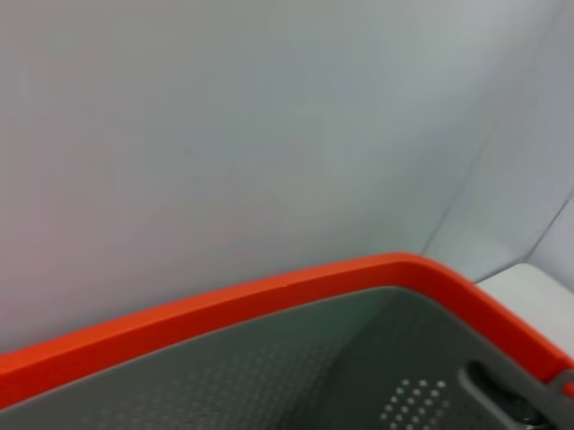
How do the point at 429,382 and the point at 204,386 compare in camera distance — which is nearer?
the point at 204,386

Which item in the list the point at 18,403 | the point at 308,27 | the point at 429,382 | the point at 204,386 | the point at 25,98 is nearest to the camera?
the point at 25,98

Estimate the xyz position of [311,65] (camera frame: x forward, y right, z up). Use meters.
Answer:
(0.276, 0.015, 0.077)

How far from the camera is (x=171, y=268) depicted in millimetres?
305

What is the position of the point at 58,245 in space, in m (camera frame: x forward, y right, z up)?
(0.246, -0.099, -0.012)

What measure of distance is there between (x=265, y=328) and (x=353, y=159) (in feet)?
0.399

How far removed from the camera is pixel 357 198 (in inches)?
15.12

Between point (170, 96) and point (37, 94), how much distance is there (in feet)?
0.179

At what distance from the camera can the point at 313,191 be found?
1.132 feet

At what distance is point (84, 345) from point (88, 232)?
0.169ft

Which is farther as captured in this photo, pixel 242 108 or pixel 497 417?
pixel 497 417

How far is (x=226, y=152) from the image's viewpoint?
0.276 m

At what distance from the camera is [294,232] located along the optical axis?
1.181ft

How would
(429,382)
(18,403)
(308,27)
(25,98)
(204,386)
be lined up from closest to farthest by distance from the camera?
(25,98), (18,403), (308,27), (204,386), (429,382)

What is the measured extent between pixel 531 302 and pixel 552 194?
0.141 meters

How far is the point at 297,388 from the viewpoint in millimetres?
385

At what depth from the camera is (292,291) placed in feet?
1.007

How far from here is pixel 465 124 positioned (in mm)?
418

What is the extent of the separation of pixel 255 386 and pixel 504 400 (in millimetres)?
170

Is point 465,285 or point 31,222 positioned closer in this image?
point 31,222

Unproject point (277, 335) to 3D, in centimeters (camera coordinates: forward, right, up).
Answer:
(32.6, -0.2, -7.0)

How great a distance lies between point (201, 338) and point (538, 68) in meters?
0.344

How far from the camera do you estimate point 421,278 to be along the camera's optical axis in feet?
1.190
